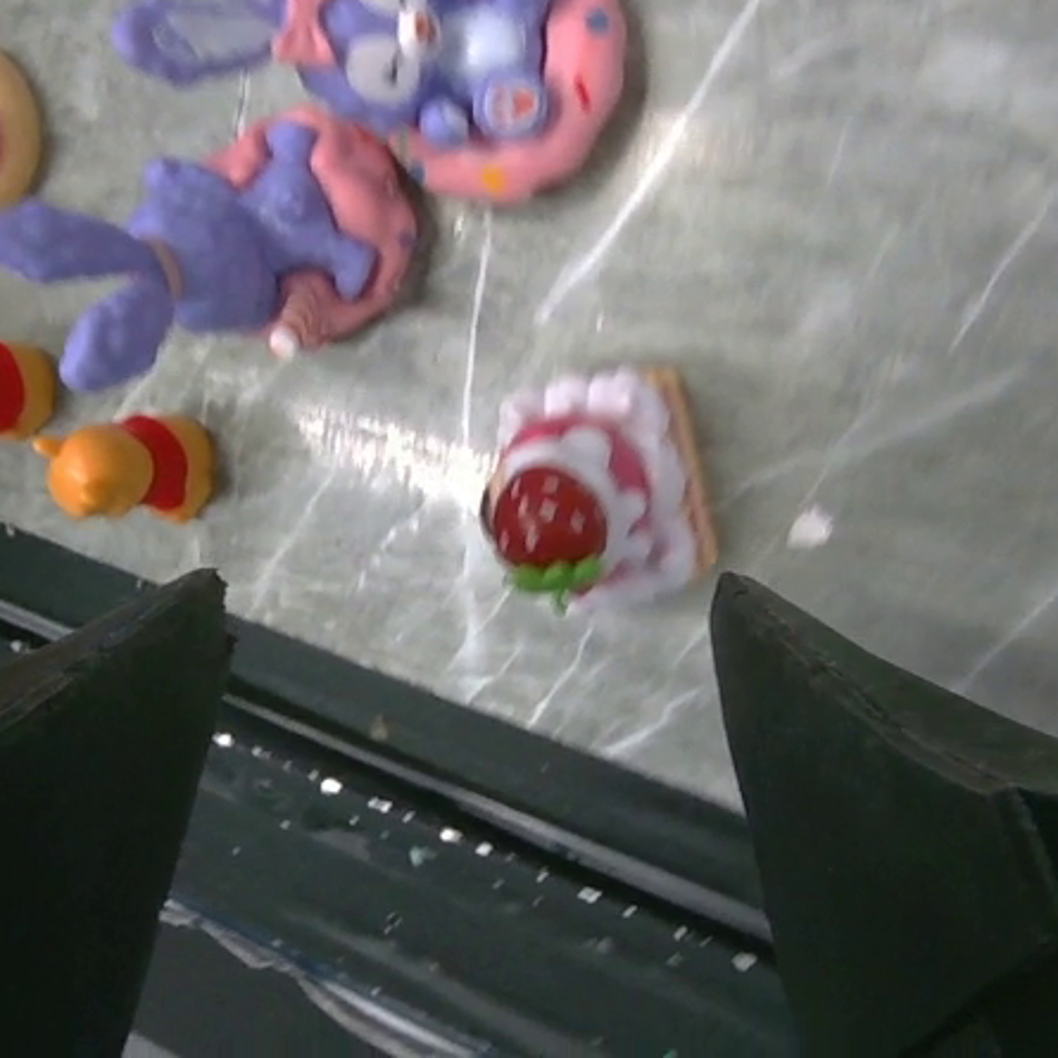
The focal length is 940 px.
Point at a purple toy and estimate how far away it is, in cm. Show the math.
Pixel: (383, 29)
Edge pixels: (131, 5), (543, 42)
Size in pixels = sqrt((543 - 131)^2 + (42 - 5)^2) = 414 px
Real size ≈ 8.3 cm
Distance = focal length * real size / size in pixels = 940 * 8.3 / 414 = 18.8 cm
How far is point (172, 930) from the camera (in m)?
0.30
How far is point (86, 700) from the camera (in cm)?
10.1
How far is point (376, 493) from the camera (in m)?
0.26
